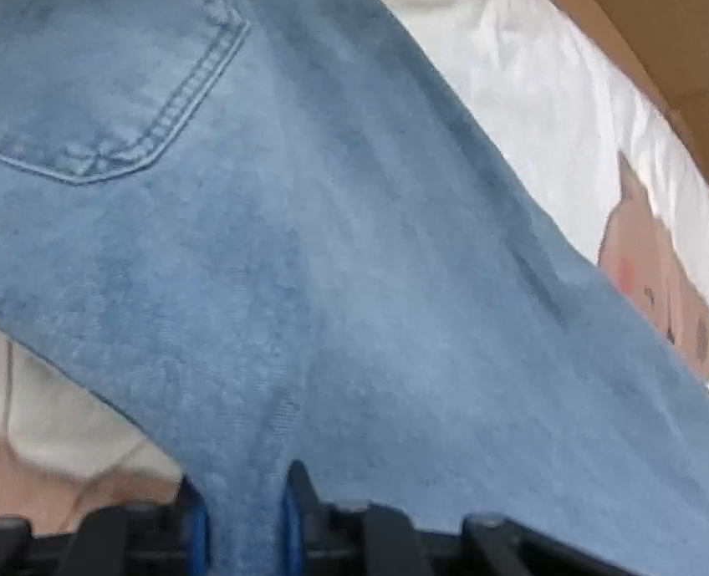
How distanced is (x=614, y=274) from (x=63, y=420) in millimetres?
391

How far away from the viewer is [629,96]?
0.52m

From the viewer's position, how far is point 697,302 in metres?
0.52

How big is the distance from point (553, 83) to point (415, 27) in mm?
144

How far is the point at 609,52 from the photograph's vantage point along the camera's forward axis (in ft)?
1.70

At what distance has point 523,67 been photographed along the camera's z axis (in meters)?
0.44

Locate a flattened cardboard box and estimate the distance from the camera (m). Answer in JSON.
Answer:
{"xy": [707, 20], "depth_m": 0.475}

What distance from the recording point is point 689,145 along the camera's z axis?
1.858ft

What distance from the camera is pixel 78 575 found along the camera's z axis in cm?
7.2

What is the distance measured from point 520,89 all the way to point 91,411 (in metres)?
0.36

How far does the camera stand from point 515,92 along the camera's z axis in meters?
0.42

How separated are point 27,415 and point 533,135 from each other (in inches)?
14.55

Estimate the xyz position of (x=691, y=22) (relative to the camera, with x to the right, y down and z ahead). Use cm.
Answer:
(32.7, -24.7, 48.8)

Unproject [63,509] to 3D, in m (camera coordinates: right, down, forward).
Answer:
(-0.102, 0.079, 0.195)

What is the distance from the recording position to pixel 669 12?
0.50 m
